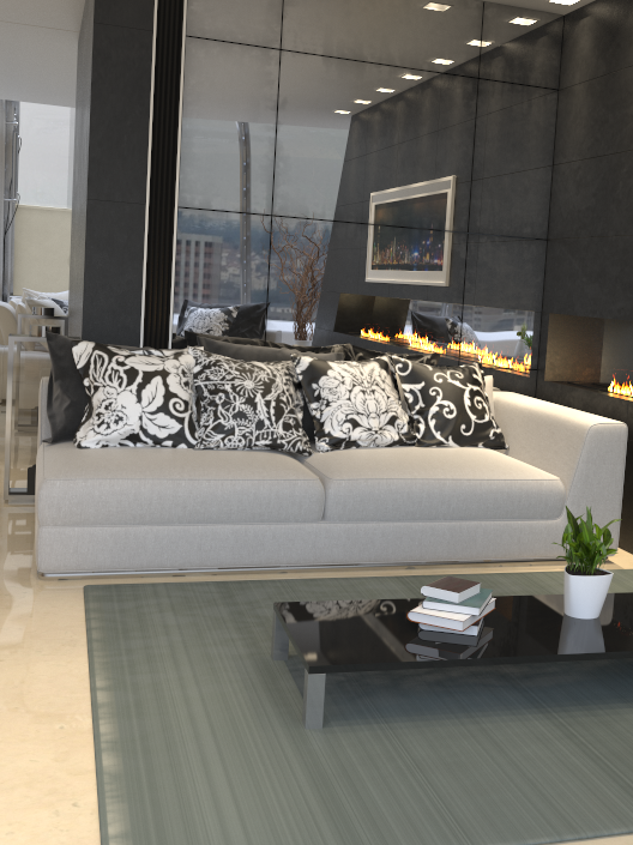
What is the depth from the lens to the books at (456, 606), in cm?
338.7
